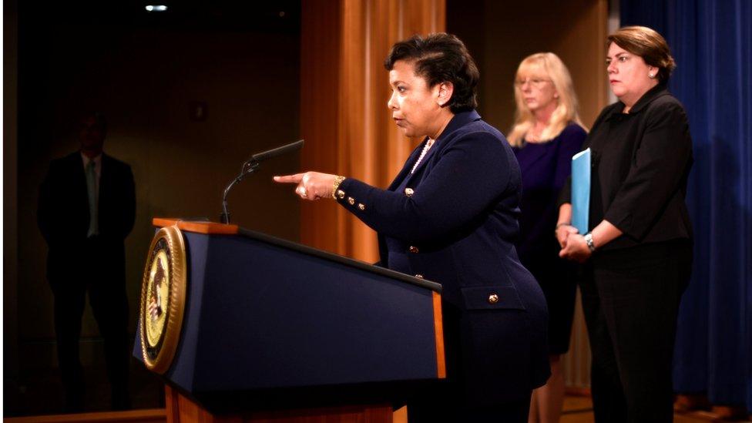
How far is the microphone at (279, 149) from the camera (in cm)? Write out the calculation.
Edges: (248, 161), (304, 143)
Actual span across the line of sight ≈ 15.3 cm
Span in pixels = √((304 − 248)² + (161 − 143)²) = 59 px
Focal length ≈ 1730 px
Distance = focal length × actual span / span in pixels = 1730 × 15.3 / 59 = 448.6 cm
